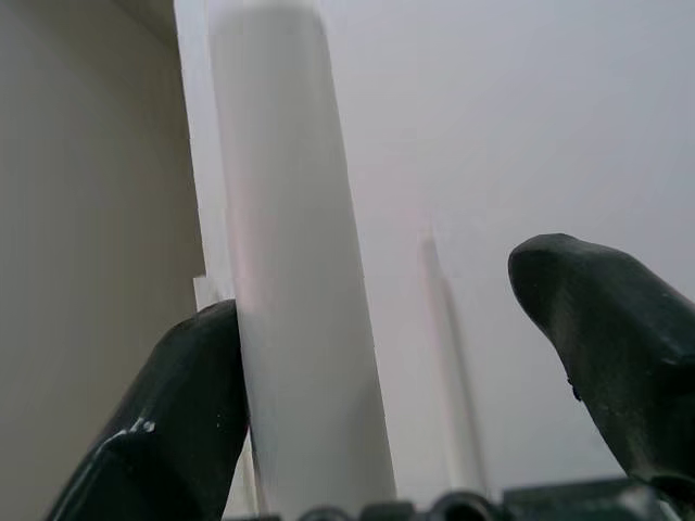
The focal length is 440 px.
> At what distance from the camera does the point at (244, 98) appear? A rough figure will do. Say it as you would aloud.
Eight centimetres.
> What is the direct line distance between the point at (155, 408) and the point at (613, 274)? A rough figure will do. Say it as you would aloud.
Seven centimetres.
> Depth estimate for the point at (310, 366), please. A rough figure will do. Say it as you would aloud.
Eight centimetres.
> Tell me how far into the scene the point at (155, 408) sits, measured from the camera. A rough figure will do. Say it as you would aloud.
Six centimetres.
